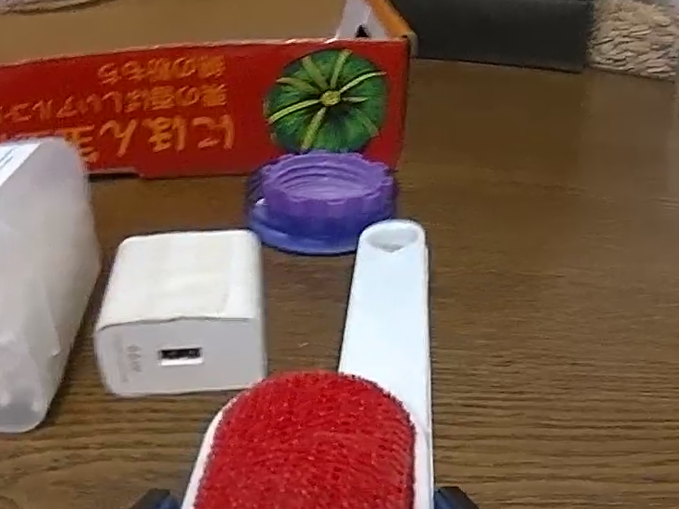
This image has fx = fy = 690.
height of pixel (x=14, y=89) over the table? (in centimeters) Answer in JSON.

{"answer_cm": 5.8}

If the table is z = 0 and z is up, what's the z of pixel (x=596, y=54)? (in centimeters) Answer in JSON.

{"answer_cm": 1.5}

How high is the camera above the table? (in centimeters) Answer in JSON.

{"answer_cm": 14.4}

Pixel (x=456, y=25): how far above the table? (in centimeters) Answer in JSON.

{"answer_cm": 3.0}

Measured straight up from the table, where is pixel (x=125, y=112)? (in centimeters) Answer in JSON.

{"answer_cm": 3.9}

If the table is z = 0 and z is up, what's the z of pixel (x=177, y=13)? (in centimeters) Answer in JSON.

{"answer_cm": 4.5}

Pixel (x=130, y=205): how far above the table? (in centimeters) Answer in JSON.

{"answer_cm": 0.0}

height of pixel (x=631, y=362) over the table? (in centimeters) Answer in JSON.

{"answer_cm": 0.0}

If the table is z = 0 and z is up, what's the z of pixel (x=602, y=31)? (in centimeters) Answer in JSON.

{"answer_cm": 3.7}

